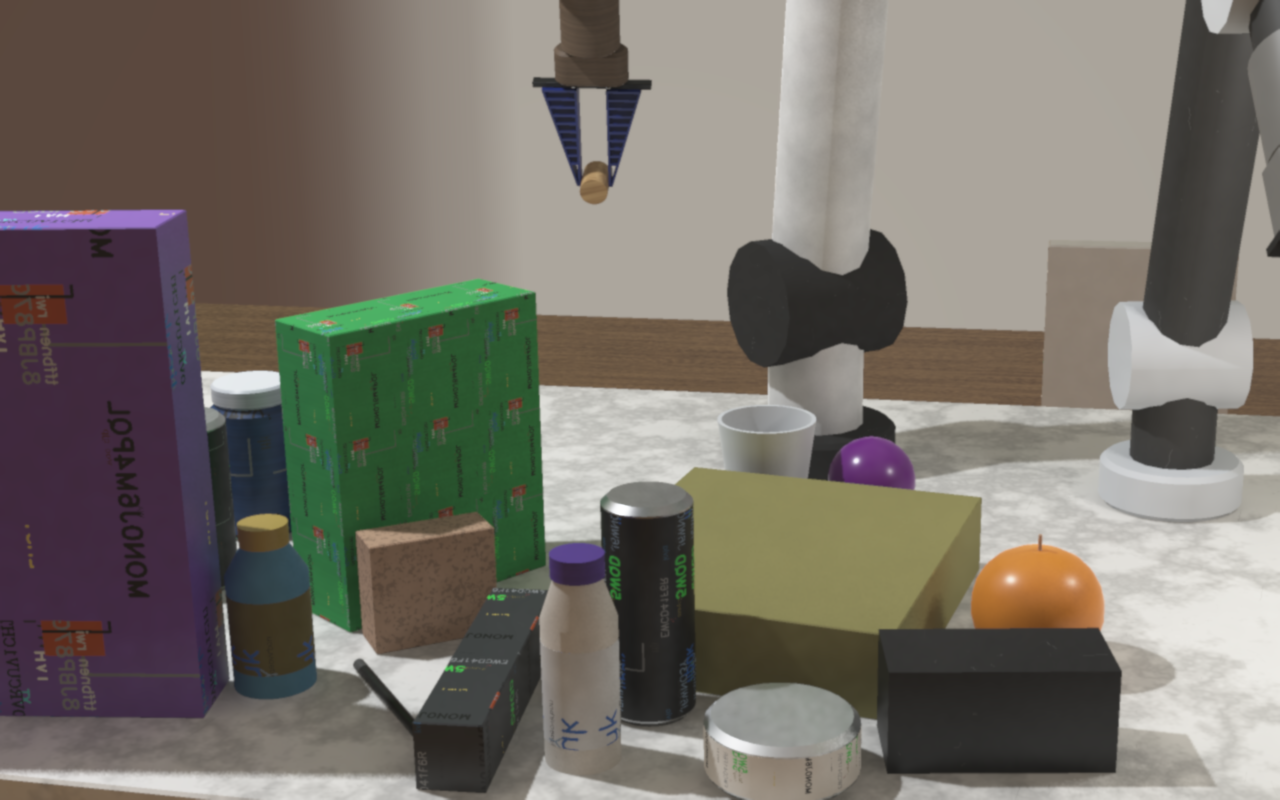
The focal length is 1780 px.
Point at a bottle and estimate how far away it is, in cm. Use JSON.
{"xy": [269, 612], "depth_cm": 105.5}
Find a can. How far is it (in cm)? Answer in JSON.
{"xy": [782, 743], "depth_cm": 92.7}
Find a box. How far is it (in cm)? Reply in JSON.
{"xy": [819, 577], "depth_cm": 109.4}
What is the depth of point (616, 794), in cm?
95.0
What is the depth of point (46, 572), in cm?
102.7
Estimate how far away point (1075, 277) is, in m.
3.90
